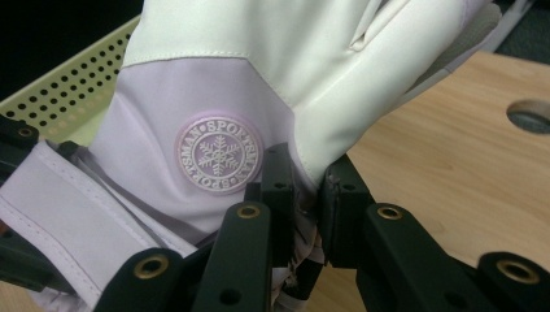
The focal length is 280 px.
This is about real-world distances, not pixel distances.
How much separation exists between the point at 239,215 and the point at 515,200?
0.279 m

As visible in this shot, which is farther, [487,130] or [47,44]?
[47,44]

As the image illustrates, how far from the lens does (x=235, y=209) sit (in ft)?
0.234

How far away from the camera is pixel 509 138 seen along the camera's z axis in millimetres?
279

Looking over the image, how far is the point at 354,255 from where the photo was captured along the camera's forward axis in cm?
8.1

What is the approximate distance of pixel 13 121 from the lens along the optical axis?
0.454ft

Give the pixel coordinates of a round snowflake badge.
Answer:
[218,155]

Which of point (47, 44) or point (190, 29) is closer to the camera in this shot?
point (190, 29)

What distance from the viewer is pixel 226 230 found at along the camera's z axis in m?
0.063

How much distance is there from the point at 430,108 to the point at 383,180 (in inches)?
4.40

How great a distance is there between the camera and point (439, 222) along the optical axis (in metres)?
0.243

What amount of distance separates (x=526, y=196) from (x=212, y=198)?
282mm

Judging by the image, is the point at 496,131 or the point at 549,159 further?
the point at 496,131

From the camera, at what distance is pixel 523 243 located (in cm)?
22.2

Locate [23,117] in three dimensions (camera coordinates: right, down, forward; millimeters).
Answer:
(-323, -49, 360)

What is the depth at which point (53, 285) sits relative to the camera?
0.380ft

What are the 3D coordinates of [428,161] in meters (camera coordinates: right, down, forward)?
(0.154, 0.006, 0.280)

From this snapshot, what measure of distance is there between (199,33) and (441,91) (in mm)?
337
